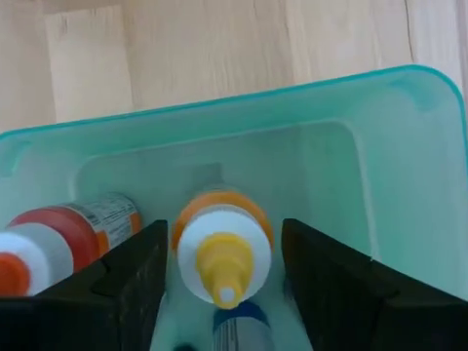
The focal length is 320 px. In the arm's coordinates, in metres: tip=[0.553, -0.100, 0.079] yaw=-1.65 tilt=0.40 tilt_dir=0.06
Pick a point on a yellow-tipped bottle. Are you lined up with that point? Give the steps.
Yellow-tipped bottle: at (224, 258)
Where the gripper would land: (229, 233)
Offset right in the picture ≈ -0.002 m
Offset up in the picture ≈ -0.002 m
Picture right, in the arm's axes = (cos(yaw), sin(yaw)) = (cos(-1.65), sin(-1.65)) = (-0.079, -0.997)
Picture up, in the arm's axes = (-sin(yaw), cos(yaw)) = (0.997, -0.079)
Move = offset right · picture right + offset up · picture up = -0.002 · (-0.079, -0.997) + (-0.002) · (0.997, -0.079) = (-0.002, 0.002) m
Goal = tip + move = (0.553, -0.100) + (-0.002, 0.002) = (0.551, -0.098) m
Distance to move = √((-0.002)² + 0.002²) = 0.003 m
Lined up (within 0.02 m)? 0.003 < 0.02, so yes
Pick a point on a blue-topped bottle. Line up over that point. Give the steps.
Blue-topped bottle: at (241, 320)
Where the gripper would land: (229, 233)
Offset right in the picture ≈ 0.007 m
Offset up in the picture ≈ -0.050 m
Picture right, in the arm's axes = (cos(yaw), sin(yaw)) = (cos(-1.65), sin(-1.65)) = (-0.079, -0.997)
Picture up, in the arm's axes = (-sin(yaw), cos(yaw)) = (0.997, -0.079)
Move = offset right · picture right + offset up · picture up = 0.007 · (-0.079, -0.997) + (-0.050) · (0.997, -0.079) = (-0.050, -0.003) m
Goal = tip + move = (0.553, -0.100) + (-0.050, -0.003) = (0.503, -0.103) m
Distance to move = √((-0.050)² + (-0.003)²) = 0.050 m
Lined up to begin with (within 0.02 m)? 0.050 ≥ 0.02, so no
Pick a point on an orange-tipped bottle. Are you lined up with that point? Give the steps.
Orange-tipped bottle: at (31, 255)
Where the gripper would land: (229, 233)
Offset right in the picture ≈ -0.054 m
Offset up in the picture ≈ -0.003 m
Picture right, in the arm's axes = (cos(yaw), sin(yaw)) = (cos(-1.65), sin(-1.65)) = (-0.079, -0.997)
Picture up, in the arm's axes = (-sin(yaw), cos(yaw)) = (0.997, -0.079)
Move = offset right · picture right + offset up · picture up = -0.054 · (-0.079, -0.997) + (-0.003) · (0.997, -0.079) = (0.001, 0.054) m
Goal = tip + move = (0.553, -0.100) + (0.001, 0.054) = (0.554, -0.046) m
Distance to move = √(0.001² + 0.054²) = 0.054 m
Lined up (within 0.02 m)? 0.054 ≥ 0.02, so no
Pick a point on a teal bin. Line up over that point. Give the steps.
Teal bin: at (456, 155)
Where the gripper would land: (229, 233)
Offset right in the picture ≈ 0.126 m
Offset up in the picture ≈ 0.034 m
Picture right, in the arm's axes = (cos(yaw), sin(yaw)) = (cos(-1.65), sin(-1.65)) = (-0.079, -0.997)
Picture up, in the arm's axes = (-sin(yaw), cos(yaw)) = (0.997, -0.079)
Move = offset right · picture right + offset up · picture up = 0.126 · (-0.079, -0.997) + 0.034 · (0.997, -0.079) = (0.024, -0.128) m
Goal = tip + move = (0.553, -0.100) + (0.024, -0.128) = (0.577, -0.228) m
Distance to move = √(0.024² + (-0.128)²) = 0.130 m
Lined up to begin with (within 0.02 m)? 0.130 ≥ 0.02, so no
